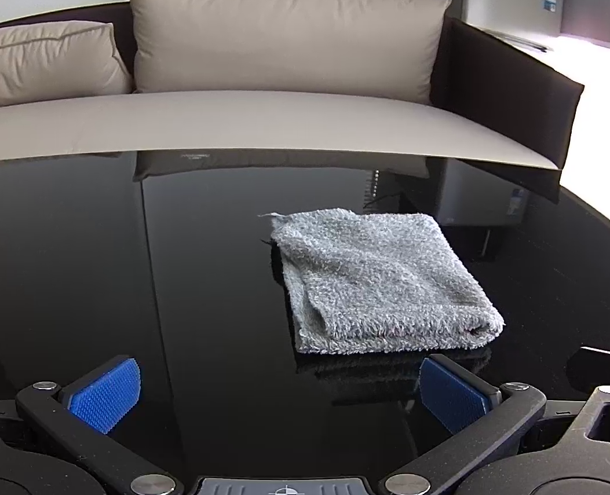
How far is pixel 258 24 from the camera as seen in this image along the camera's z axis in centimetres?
110.1

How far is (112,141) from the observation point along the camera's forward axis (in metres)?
0.710

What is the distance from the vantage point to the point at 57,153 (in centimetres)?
65.5

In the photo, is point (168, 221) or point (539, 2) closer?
point (168, 221)

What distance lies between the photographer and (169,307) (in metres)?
0.269

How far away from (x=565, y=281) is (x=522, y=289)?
56 mm

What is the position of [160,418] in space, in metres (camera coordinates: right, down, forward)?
(-0.070, 0.083, 0.193)

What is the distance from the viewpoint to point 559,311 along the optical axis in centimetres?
28.5

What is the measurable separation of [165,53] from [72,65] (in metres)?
0.274

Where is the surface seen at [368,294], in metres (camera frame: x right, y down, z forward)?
(0.041, 0.031, 0.280)

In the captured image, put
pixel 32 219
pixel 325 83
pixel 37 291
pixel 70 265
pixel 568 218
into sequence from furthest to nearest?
pixel 325 83 → pixel 568 218 → pixel 32 219 → pixel 70 265 → pixel 37 291

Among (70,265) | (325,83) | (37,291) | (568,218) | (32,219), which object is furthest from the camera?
(325,83)

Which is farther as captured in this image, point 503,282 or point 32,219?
point 32,219

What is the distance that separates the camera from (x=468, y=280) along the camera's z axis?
29.8 cm

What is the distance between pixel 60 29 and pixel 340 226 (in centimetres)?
108.0

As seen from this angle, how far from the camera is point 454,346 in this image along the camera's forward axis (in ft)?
0.812

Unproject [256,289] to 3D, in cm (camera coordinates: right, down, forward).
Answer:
(-3.3, 2.9, 29.3)

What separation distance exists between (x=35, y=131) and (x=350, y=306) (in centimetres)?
82.3

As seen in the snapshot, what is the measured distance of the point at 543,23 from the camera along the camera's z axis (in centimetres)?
135.8

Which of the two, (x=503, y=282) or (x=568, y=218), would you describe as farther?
(x=568, y=218)

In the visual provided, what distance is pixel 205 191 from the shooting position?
0.435 m

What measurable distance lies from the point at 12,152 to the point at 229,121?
434 mm

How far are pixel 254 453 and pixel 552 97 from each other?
101.2cm
